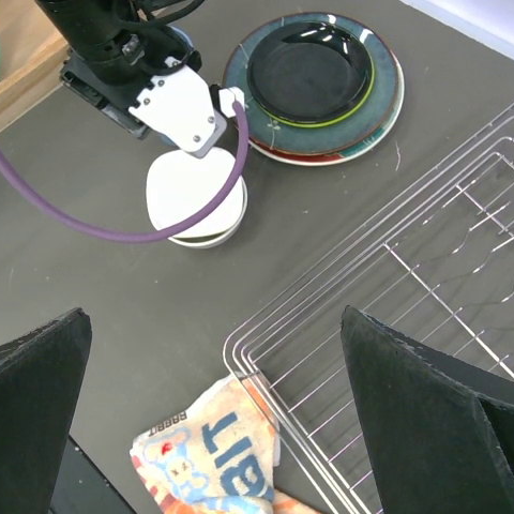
Question: Relative to the gripper, how far over to the left or right is the dish rack at (459, 265)? Measure in centimeters.
Answer: right: 26.4

Question: How far is the dish rack at (459, 265) beyond where the jaws currently end, along the gripper axis? Measure in centimeters.
Answer: 21.2

